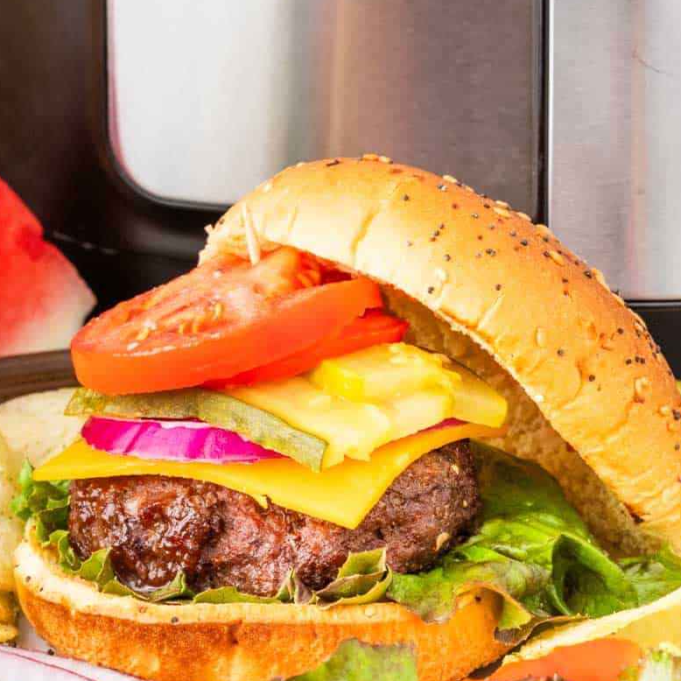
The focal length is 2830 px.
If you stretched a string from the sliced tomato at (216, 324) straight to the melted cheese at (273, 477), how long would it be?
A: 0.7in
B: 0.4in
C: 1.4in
C
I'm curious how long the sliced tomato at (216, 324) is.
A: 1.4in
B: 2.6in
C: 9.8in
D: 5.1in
B
